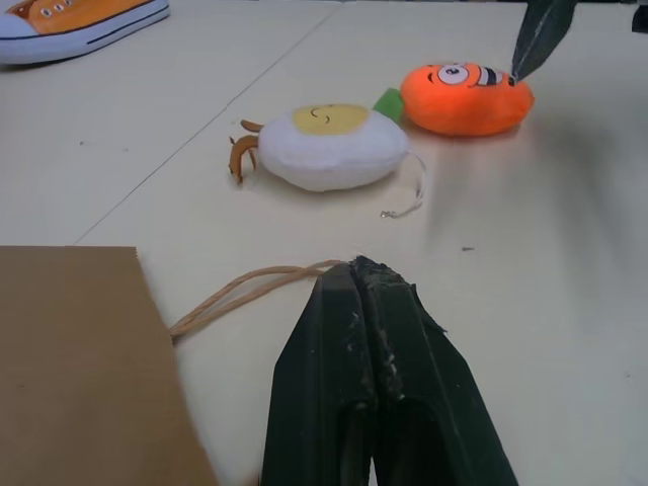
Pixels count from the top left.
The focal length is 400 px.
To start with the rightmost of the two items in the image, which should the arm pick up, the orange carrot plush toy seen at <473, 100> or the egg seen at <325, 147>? The orange carrot plush toy
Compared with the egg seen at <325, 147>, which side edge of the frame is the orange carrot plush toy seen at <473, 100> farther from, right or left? Left
